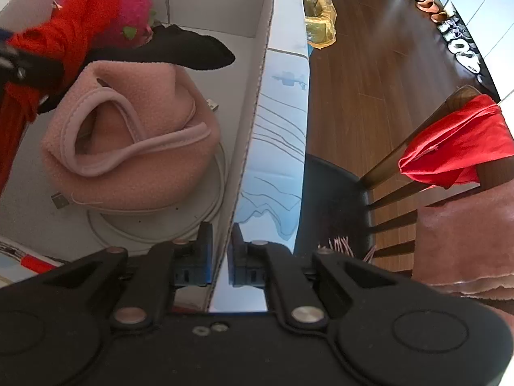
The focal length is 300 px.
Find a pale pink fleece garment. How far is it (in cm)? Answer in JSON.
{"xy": [167, 105], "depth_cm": 19.6}
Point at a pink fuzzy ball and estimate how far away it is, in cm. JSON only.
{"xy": [135, 1], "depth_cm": 24.3}
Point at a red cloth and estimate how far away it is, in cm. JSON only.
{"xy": [443, 156], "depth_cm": 35.8}
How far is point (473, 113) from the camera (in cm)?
30.7
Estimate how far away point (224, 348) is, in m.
0.048
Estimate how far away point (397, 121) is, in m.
1.205
